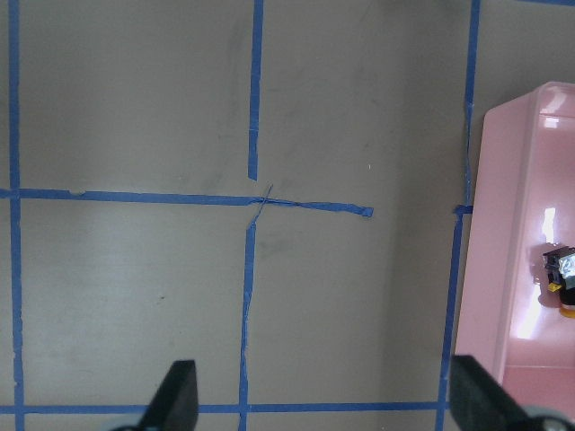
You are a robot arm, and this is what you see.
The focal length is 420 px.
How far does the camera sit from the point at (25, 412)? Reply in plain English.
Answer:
Relative to the camera, the point at (25, 412) sits at a depth of 45.1 centimetres.
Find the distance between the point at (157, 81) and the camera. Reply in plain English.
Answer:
From the lens, the point at (157, 81) is about 42.6 centimetres away.
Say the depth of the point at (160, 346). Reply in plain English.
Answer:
The range from the camera to the point at (160, 346) is 45.7 centimetres.
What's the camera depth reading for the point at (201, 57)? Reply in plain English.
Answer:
From the viewpoint of this photo, the point at (201, 57) is 42.7 centimetres away.
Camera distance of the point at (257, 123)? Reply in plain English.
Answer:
The distance from the camera to the point at (257, 123) is 44.0 centimetres.
